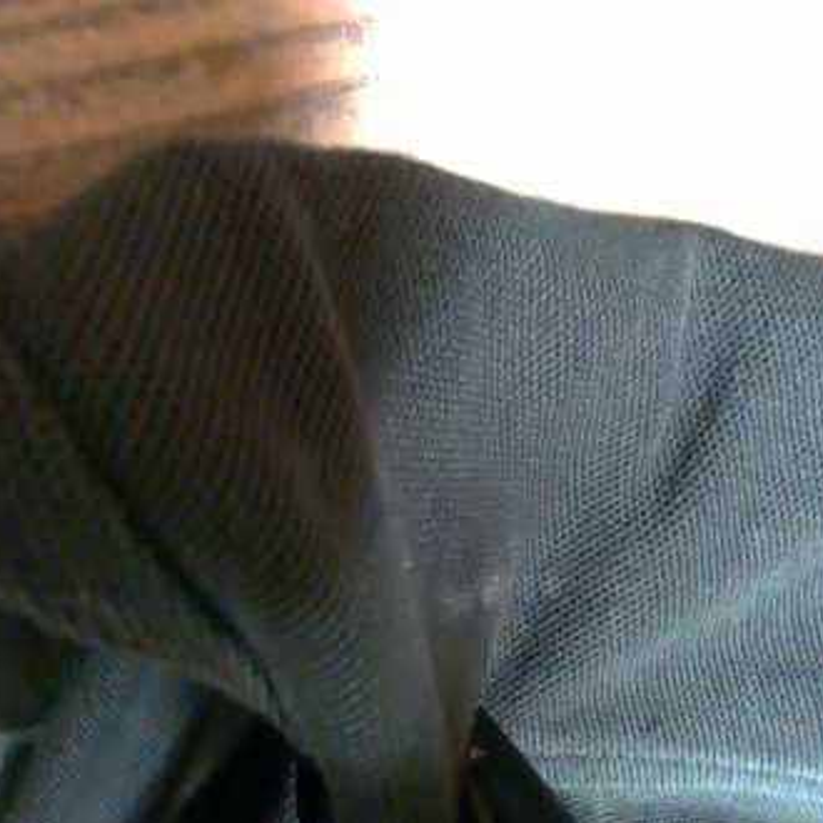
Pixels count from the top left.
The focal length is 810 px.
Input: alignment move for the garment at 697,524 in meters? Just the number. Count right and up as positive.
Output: 0.043, 0.016
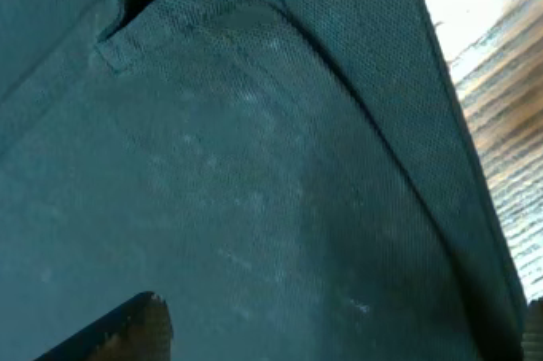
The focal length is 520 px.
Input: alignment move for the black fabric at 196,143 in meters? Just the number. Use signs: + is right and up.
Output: -0.046, 0.003
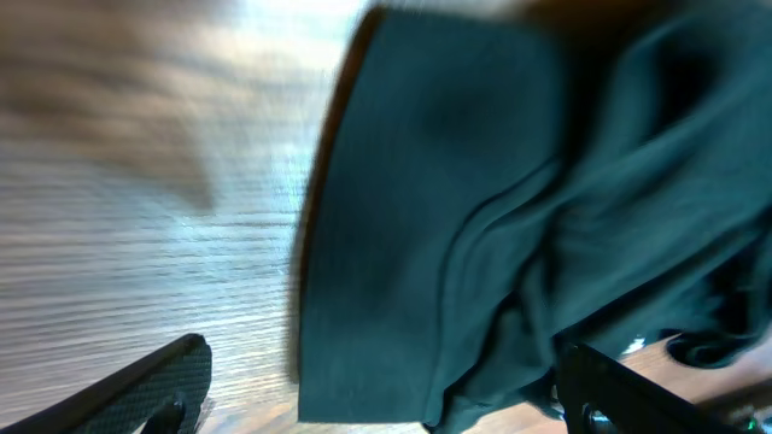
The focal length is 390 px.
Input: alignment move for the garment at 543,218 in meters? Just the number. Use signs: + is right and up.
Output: 0.056, 0.011
